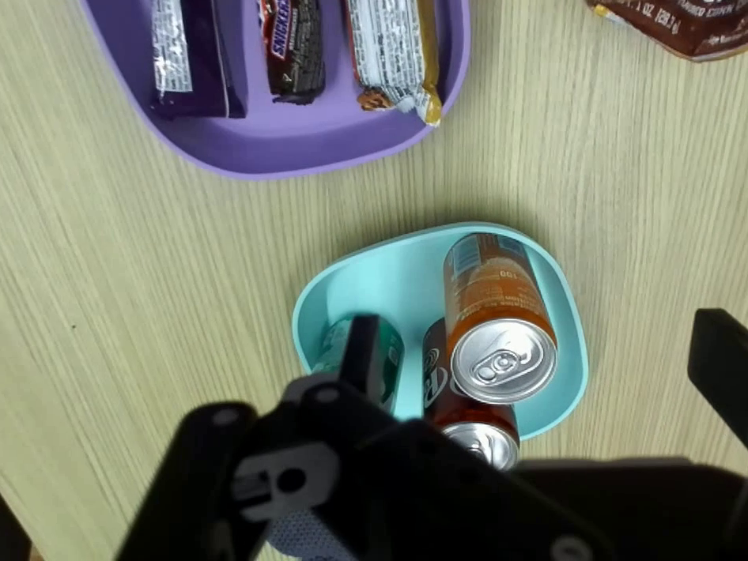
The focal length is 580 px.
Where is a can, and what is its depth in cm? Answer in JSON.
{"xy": [501, 334], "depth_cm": 28.5}
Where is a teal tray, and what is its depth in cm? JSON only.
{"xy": [381, 281], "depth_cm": 39.1}
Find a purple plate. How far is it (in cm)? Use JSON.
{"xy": [290, 141], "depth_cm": 34.0}
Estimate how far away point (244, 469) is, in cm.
9.7
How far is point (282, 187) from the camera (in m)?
0.361
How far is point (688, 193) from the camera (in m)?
0.359
